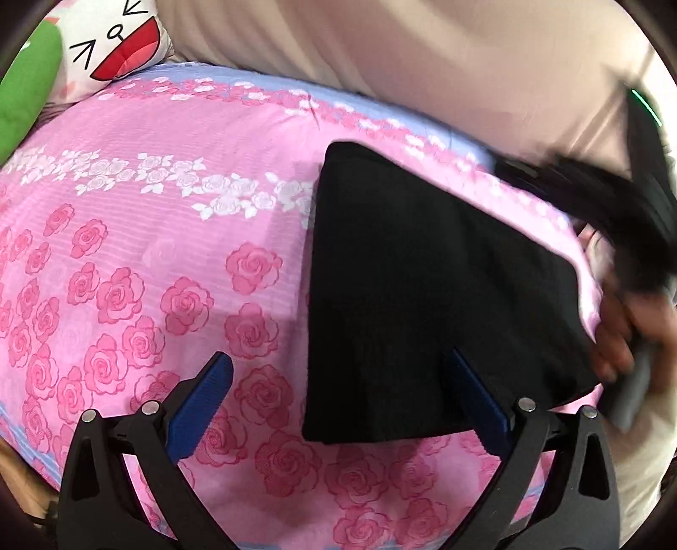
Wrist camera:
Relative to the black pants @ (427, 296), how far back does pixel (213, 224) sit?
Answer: 25 millimetres
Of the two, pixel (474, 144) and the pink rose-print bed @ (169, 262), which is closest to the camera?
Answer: the pink rose-print bed @ (169, 262)
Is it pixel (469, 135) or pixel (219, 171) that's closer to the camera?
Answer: pixel (219, 171)
